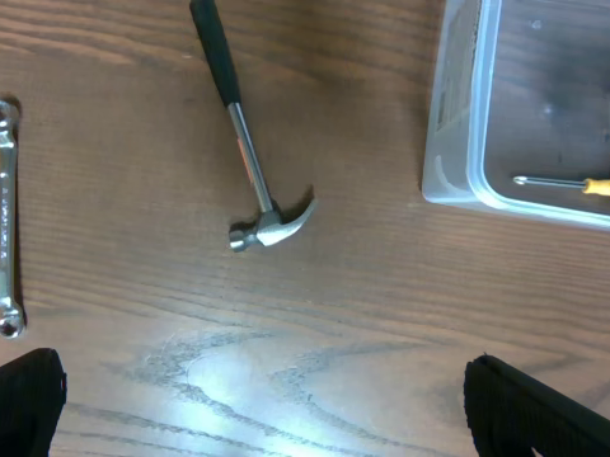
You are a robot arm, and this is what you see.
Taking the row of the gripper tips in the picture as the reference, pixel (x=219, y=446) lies below it.
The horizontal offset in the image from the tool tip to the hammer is 0.3 cm right.
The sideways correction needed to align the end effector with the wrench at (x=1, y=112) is 18.8 cm left.
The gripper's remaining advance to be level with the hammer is 18.4 cm.
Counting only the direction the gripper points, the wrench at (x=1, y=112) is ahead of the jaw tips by 22.8 cm.
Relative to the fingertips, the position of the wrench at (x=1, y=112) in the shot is higher.
